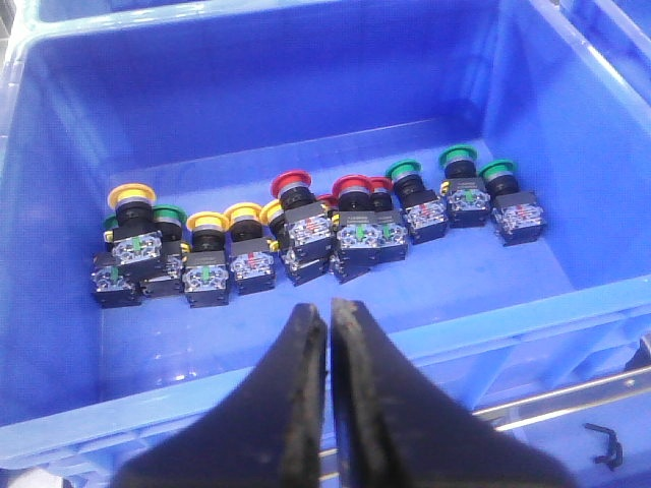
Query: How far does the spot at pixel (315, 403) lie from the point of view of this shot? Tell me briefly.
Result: The spot at pixel (315, 403) lies at roughly 102 millimetres from the camera.
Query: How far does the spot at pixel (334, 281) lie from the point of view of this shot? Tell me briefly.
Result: The spot at pixel (334, 281) lies at roughly 443 millimetres from the camera.
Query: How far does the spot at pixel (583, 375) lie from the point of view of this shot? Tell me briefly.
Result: The spot at pixel (583, 375) lies at roughly 372 millimetres from the camera.
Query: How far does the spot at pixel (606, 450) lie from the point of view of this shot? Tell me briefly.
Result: The spot at pixel (606, 450) lies at roughly 363 millimetres from the camera.
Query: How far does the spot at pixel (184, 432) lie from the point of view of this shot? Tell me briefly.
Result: The spot at pixel (184, 432) lies at roughly 67 millimetres from the camera.
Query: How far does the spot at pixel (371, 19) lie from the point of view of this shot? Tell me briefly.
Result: The spot at pixel (371, 19) lies at roughly 446 millimetres from the camera.
